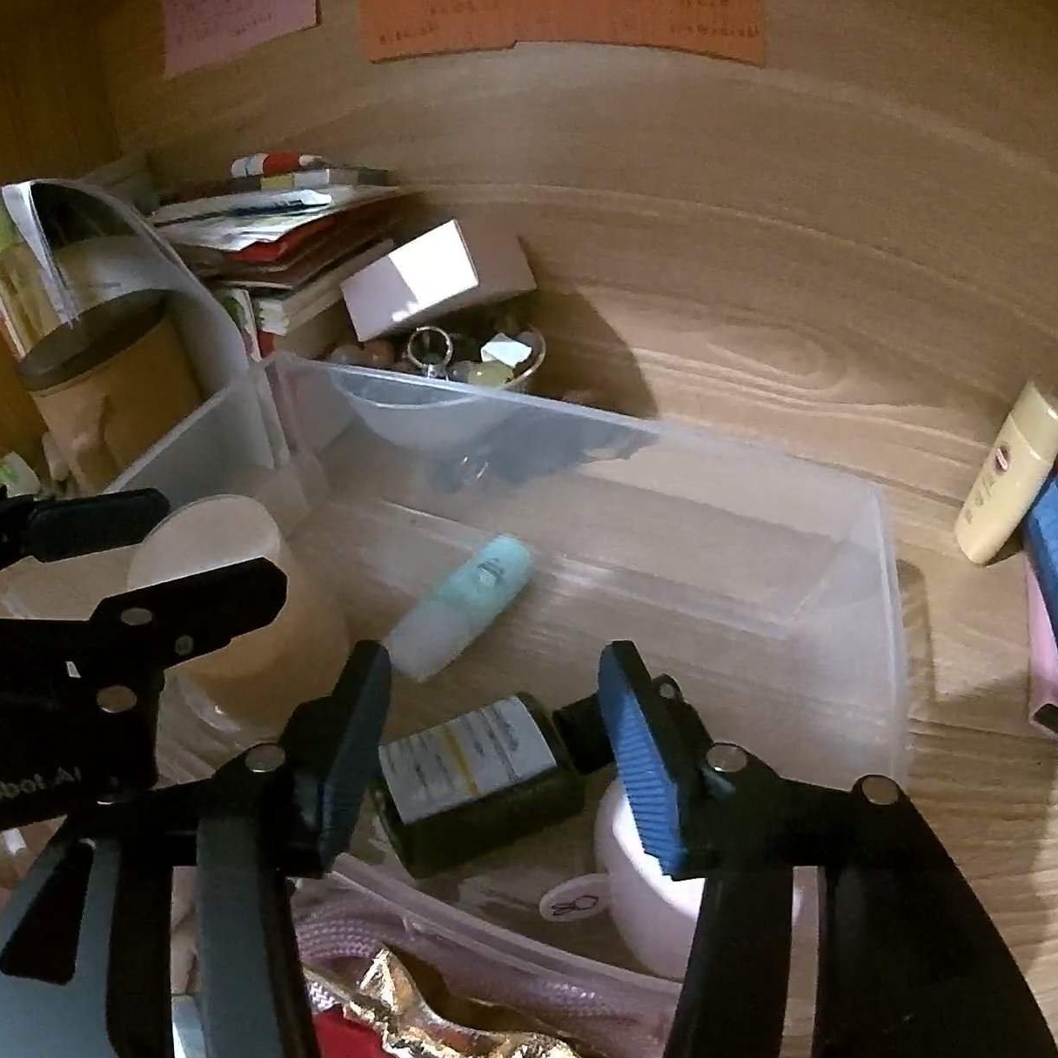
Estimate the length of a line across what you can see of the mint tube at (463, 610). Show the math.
Physical size ≈ 2.5 cm
Edges: (439, 584), (484, 632)
Size in the image = √((484 − 439)² + (632 − 584)²) = 66 px
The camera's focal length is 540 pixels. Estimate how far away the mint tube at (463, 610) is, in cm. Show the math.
Depth = focal length × physical size / size in the image = 540 × 2.5 / 66 = 20.5 cm
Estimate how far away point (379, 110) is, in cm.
22.9
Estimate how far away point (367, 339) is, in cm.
24.7
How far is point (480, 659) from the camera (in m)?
0.198
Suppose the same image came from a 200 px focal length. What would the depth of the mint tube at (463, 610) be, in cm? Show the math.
Depth = focal length × physical size / size in the image = 200 × 2.5 / 66 = 7.6 cm
